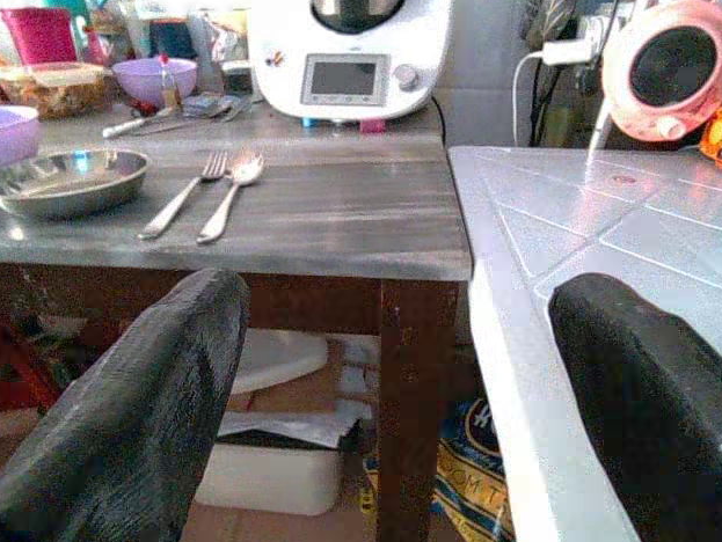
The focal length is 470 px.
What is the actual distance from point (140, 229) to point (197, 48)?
2.197 feet

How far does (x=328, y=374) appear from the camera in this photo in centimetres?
86.0

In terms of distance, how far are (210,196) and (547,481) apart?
36.6 centimetres

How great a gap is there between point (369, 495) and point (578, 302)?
926mm

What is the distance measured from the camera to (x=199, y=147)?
0.58m

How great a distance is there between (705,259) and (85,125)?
2.569 feet

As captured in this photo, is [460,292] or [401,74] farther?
[401,74]

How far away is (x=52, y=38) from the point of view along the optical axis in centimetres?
81.0

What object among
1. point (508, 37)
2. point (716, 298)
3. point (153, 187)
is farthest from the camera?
point (508, 37)

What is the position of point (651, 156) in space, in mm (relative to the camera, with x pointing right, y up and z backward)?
(353, 139, -557)

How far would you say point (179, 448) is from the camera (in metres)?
0.07

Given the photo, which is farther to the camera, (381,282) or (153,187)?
(153,187)

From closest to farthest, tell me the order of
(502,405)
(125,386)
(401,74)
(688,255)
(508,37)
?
(125,386) → (502,405) → (688,255) → (401,74) → (508,37)

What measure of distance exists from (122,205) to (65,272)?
7.7 cm

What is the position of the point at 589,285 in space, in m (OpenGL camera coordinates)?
(0.045, -0.003, -0.092)

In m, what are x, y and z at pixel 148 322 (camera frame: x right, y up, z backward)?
(-0.033, -0.008, -0.071)

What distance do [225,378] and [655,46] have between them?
0.60m

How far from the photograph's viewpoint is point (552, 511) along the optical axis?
16.1 cm

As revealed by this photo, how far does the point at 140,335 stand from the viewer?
0.224ft

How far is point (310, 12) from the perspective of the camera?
2.292 feet

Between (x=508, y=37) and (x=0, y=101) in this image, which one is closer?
(x=0, y=101)

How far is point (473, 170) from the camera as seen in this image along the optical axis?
0.52 m

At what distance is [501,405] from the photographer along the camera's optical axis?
22.8cm
